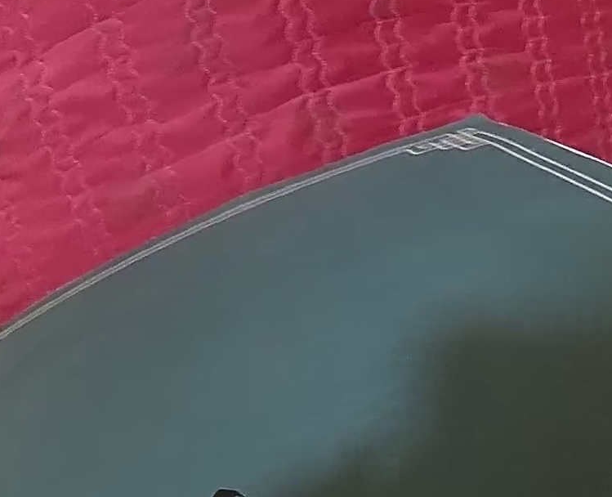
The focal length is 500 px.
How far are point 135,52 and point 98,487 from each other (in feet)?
1.470

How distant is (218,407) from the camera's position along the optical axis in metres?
0.263

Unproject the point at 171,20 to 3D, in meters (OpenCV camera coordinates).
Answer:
(-0.162, -0.256, 0.513)

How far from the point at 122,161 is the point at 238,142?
5.33 inches

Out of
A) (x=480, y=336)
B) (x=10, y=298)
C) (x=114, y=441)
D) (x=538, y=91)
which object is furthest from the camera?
(x=538, y=91)

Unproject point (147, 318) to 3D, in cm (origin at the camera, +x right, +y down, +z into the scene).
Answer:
(-12.8, 5.0, 38.8)

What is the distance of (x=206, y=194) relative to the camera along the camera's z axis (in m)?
0.584

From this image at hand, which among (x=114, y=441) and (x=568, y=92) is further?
(x=568, y=92)

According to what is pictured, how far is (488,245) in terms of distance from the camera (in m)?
0.314

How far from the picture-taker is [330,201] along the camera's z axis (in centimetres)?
46.4

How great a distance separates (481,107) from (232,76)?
312 mm

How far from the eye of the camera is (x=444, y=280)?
294mm

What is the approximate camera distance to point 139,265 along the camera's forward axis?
1.641 ft

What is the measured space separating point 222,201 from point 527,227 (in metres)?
0.370

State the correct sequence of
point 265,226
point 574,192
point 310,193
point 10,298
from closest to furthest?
point 574,192 → point 265,226 → point 310,193 → point 10,298

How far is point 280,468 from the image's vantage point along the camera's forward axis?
210 millimetres

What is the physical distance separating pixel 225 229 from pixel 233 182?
11.2 cm

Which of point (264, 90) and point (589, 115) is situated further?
point (589, 115)

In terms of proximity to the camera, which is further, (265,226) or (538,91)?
(538,91)

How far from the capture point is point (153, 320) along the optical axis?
1.261 feet

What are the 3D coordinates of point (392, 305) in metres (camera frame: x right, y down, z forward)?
(0.050, 0.033, 0.289)

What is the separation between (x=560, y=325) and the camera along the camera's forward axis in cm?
22.6

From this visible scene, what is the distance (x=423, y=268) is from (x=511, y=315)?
0.079 meters
